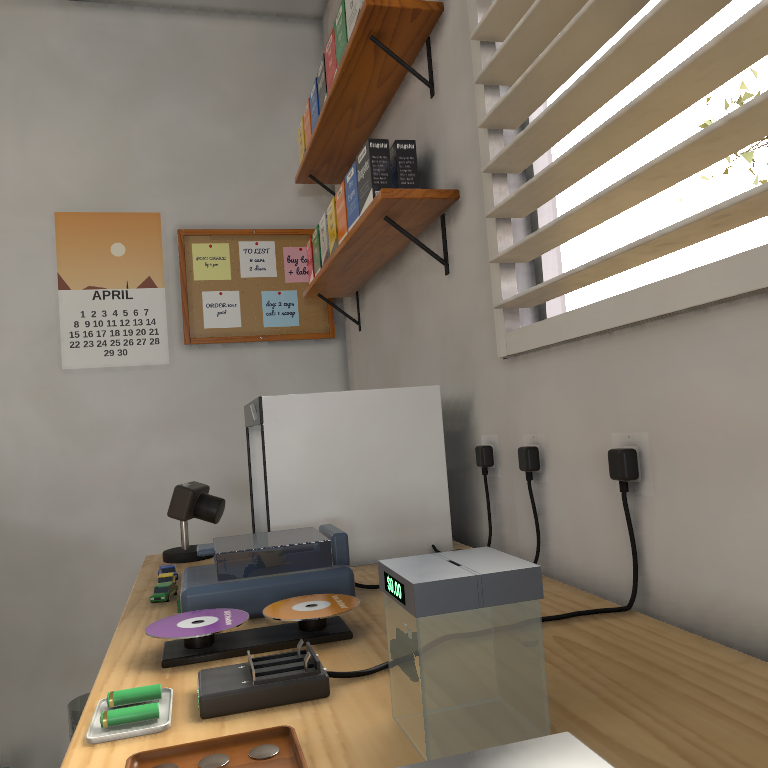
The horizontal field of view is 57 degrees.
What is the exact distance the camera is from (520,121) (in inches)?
47.01

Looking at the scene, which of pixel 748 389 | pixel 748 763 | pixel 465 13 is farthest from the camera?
pixel 465 13

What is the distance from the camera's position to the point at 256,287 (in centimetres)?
237.7

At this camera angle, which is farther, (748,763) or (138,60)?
(138,60)

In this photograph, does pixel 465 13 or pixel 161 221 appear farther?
pixel 161 221

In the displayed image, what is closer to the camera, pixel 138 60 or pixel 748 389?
pixel 748 389

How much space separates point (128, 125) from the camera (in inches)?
91.38

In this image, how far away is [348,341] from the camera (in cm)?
242.2

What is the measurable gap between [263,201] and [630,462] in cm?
184.7

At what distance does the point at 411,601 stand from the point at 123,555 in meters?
1.924

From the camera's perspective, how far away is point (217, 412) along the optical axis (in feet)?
7.632

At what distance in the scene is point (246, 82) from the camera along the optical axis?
2434 mm

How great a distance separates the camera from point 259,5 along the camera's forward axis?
2.408 meters

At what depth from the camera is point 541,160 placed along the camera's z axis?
1257mm

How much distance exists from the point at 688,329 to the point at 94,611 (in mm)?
2015

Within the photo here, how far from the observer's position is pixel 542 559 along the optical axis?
114.4 cm

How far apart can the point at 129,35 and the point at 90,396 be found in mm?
1198

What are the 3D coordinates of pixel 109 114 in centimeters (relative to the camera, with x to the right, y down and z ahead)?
(-89.3, -87.6, 230.8)

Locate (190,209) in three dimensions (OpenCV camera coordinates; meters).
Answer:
(-0.641, -0.578, 2.353)

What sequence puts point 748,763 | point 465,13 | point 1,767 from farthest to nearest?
point 1,767 → point 465,13 → point 748,763

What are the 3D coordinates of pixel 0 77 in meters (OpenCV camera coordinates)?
(-1.205, -0.963, 2.231)

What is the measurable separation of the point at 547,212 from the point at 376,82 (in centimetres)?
66.7

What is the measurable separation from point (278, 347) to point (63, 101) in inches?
40.85
